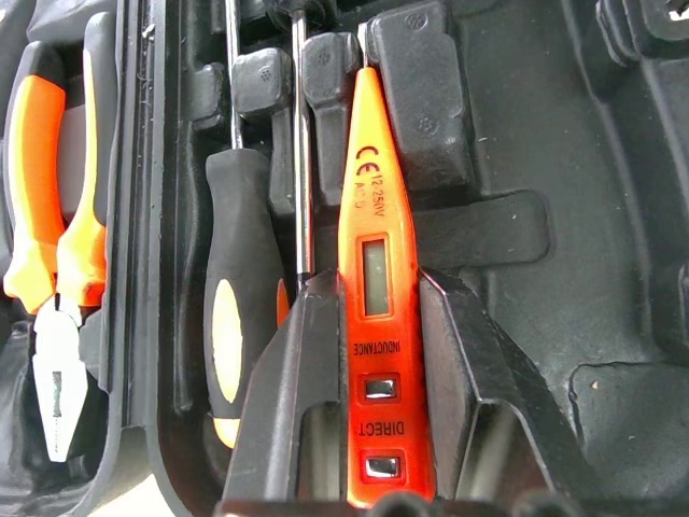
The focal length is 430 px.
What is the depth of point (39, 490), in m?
0.128
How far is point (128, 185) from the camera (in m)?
0.127
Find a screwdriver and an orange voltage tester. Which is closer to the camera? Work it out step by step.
Screwdriver: at (241, 323), depth ≈ 11.2 cm
Orange voltage tester: at (373, 323), depth ≈ 8.7 cm
Compare the depths: 8.7 < 11.2
Answer: orange voltage tester
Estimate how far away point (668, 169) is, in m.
0.089
